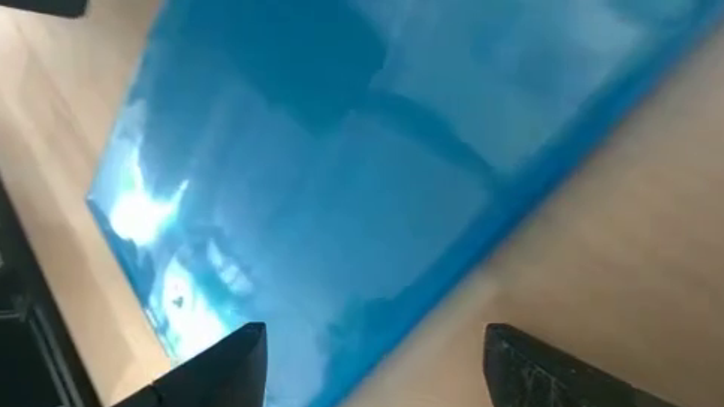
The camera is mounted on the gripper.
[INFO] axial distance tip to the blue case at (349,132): 3.4 cm.
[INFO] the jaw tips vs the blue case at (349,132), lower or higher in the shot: Lower.
